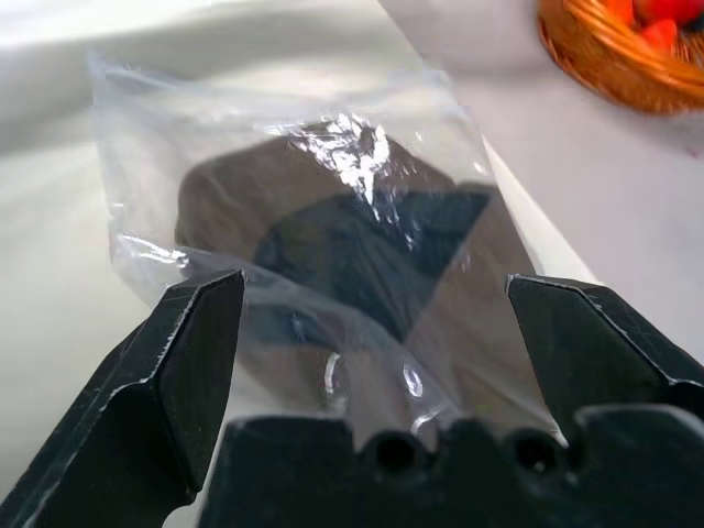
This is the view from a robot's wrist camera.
- Roughly how much farther back than the spot at pixel 565,227 is the spot at pixel 594,108? Answer in a sentence.
- Taking the spot at pixel 565,227 as the reference, the spot at pixel 594,108 is farther away by 8.0cm.
